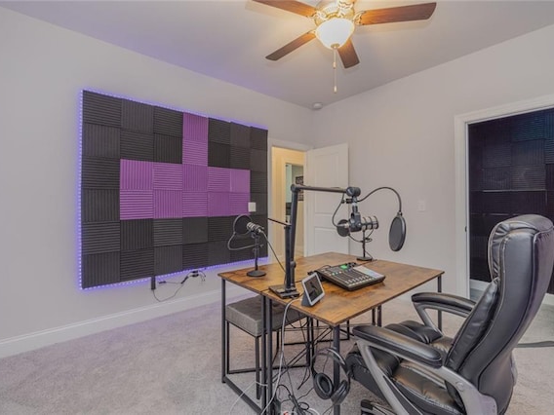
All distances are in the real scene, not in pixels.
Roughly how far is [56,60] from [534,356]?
4661mm

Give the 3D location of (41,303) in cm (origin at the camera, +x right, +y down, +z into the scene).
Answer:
(-203, 83, 241)

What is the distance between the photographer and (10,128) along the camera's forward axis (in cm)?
229

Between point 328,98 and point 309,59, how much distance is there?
1.18 m

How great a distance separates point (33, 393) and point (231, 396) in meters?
1.28

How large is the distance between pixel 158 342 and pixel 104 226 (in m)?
1.18

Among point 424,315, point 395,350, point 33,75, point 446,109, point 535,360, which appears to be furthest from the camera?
point 446,109

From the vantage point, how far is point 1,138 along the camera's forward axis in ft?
7.39

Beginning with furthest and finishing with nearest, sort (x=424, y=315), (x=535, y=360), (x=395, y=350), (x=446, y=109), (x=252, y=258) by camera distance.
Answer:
(x=252, y=258)
(x=446, y=109)
(x=535, y=360)
(x=424, y=315)
(x=395, y=350)

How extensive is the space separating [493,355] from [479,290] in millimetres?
3600

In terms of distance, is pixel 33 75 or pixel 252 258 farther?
pixel 252 258

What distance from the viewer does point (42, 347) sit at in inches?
93.5

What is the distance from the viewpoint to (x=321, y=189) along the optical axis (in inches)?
55.1

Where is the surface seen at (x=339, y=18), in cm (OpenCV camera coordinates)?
(40, -119, 172)

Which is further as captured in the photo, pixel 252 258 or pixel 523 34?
pixel 252 258

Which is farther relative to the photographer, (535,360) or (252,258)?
(252,258)

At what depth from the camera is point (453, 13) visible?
222cm

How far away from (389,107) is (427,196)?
49.8 inches

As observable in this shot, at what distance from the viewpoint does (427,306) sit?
4.78 feet

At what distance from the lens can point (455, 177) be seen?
2975 mm

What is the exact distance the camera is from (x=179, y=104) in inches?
126

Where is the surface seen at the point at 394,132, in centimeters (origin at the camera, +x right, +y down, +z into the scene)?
(153, -98, 352)

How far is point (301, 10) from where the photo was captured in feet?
5.65
